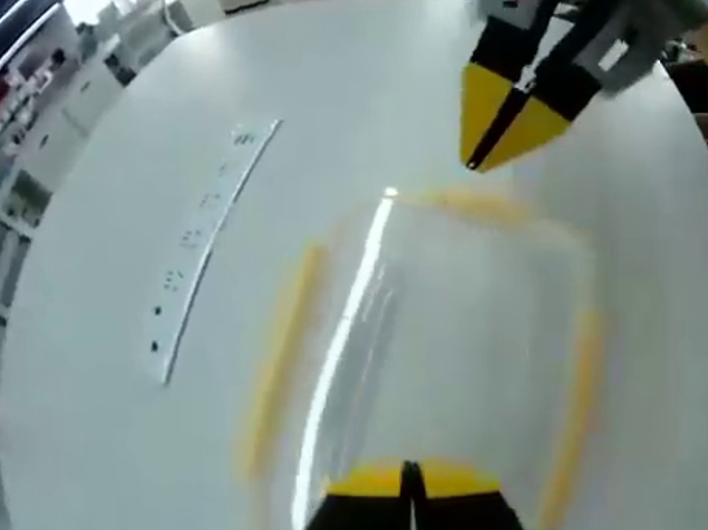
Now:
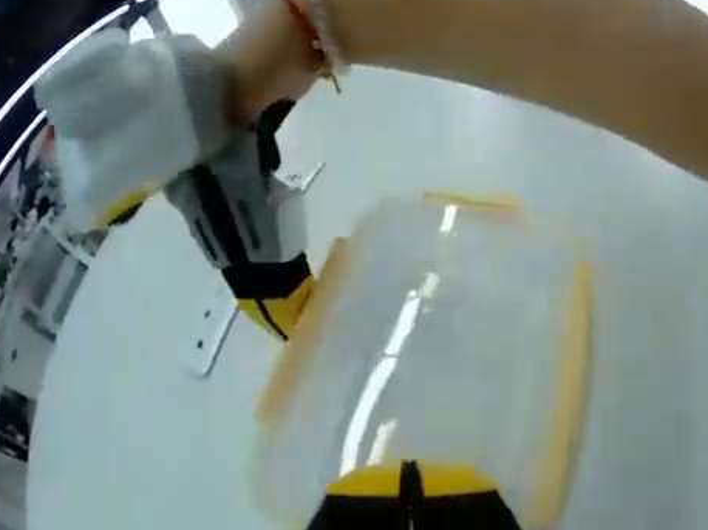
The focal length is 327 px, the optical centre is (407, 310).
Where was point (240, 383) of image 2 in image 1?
[210, 385]
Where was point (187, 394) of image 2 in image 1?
[152, 398]
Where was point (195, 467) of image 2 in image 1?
[175, 479]
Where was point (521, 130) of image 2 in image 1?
hidden
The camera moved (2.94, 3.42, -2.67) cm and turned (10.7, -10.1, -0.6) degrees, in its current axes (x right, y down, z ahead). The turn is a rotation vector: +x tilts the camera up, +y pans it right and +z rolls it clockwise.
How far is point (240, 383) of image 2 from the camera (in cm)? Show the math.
Same point in image 1: (210, 385)
Lens distortion: too large to triangulate
Estimated depth ~ 25.0 cm
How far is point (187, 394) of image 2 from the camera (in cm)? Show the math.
Same point in image 1: (152, 398)
Lens distortion: too large to triangulate
Estimated depth ~ 25.6 cm
